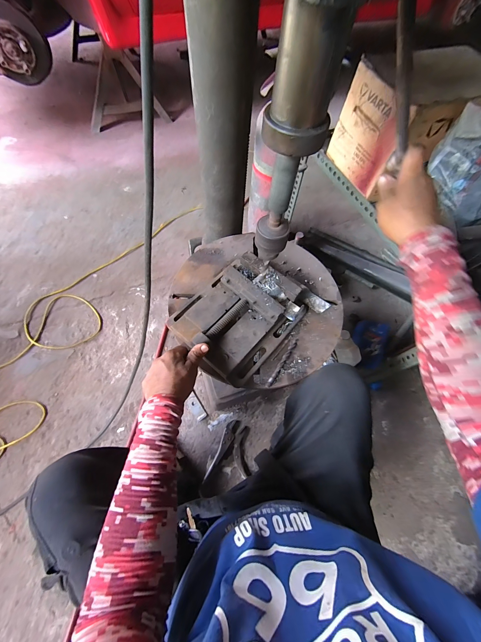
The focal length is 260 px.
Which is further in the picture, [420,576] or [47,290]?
[47,290]

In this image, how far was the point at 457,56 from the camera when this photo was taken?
542 mm

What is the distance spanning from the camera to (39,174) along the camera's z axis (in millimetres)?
1383

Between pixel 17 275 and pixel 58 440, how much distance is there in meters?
0.713

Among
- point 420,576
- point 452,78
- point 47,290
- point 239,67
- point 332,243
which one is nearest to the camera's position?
point 420,576

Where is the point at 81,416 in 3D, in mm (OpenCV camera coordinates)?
(-522, 313, 841)

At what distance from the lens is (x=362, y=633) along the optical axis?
0.614 ft

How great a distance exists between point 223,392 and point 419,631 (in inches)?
26.57

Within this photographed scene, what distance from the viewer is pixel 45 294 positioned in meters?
1.034

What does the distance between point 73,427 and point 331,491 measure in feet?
2.613

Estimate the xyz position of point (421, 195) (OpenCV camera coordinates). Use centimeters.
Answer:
(22.4, -15.5, 31.7)

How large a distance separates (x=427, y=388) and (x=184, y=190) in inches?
54.93

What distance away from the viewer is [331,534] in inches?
12.39

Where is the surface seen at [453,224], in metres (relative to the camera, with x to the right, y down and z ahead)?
(0.404, -0.184, 0.488)

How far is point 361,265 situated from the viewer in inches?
44.38

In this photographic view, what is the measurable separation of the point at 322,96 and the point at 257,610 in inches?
18.33

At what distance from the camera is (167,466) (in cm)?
33.4

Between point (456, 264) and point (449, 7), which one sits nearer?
point (456, 264)

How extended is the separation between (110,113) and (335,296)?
72.26 inches

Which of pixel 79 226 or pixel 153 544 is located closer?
pixel 153 544

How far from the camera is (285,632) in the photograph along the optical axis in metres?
0.215

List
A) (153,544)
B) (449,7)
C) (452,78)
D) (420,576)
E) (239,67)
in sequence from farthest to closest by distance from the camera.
1. (449,7)
2. (452,78)
3. (239,67)
4. (153,544)
5. (420,576)

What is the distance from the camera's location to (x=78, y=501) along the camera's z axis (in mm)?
370
